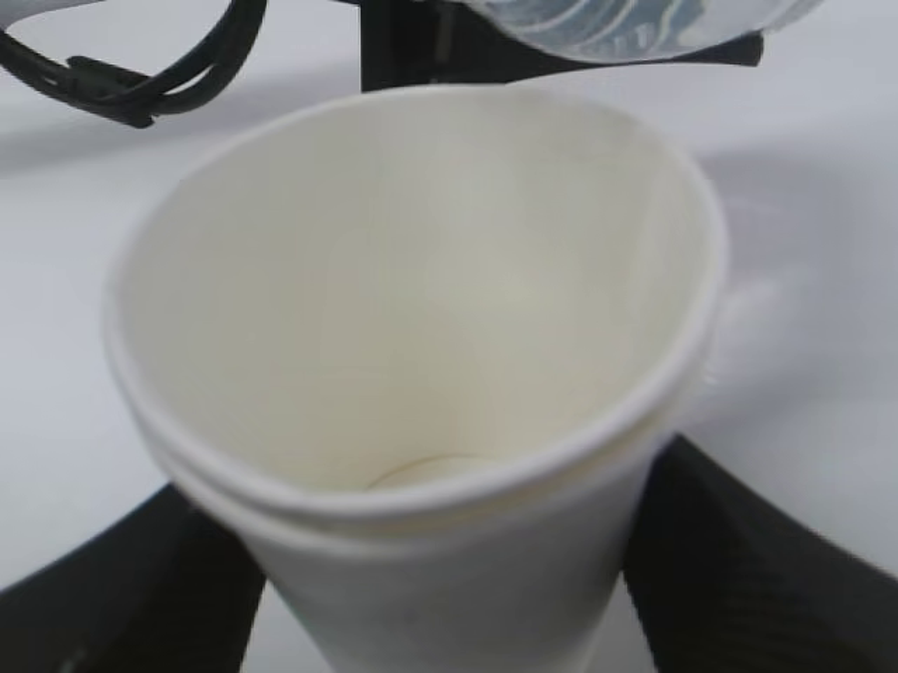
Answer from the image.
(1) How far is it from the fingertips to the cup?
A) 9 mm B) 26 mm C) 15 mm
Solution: B
